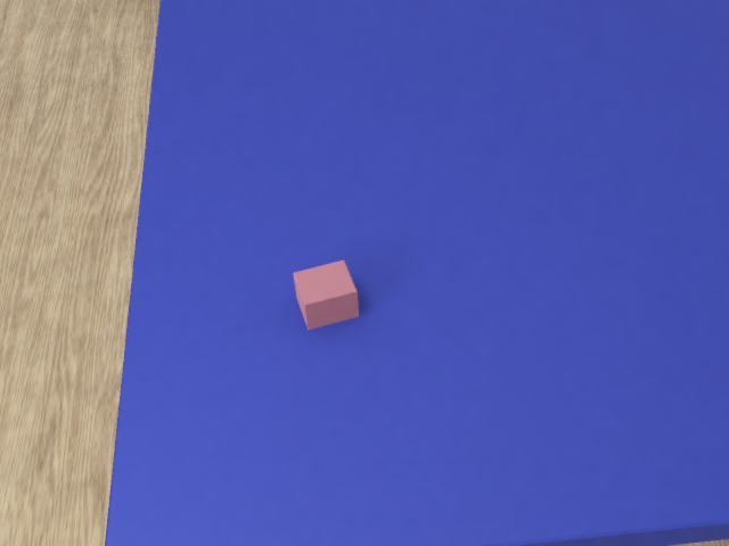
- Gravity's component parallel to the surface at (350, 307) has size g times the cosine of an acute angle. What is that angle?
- 0°
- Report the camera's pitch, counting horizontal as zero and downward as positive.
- 47°
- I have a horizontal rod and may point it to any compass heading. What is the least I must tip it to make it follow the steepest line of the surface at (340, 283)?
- 0°
